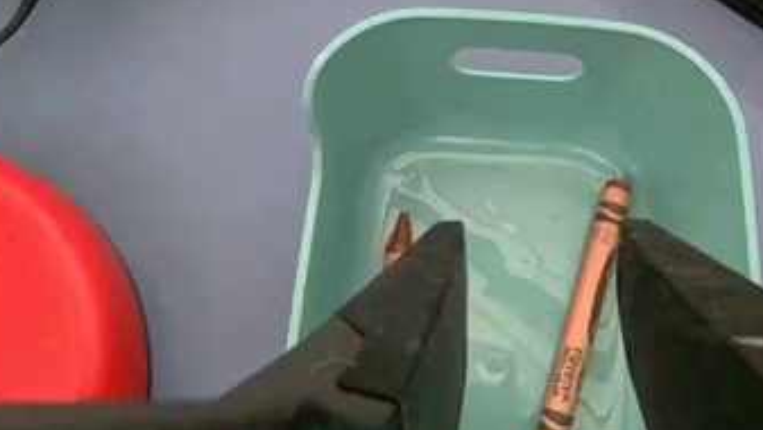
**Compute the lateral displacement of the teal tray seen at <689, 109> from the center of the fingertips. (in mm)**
right 43 millimetres

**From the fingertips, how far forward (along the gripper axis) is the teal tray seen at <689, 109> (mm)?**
82 millimetres

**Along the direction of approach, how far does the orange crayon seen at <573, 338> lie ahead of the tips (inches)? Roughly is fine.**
3 inches

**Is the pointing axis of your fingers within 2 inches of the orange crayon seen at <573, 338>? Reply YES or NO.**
NO

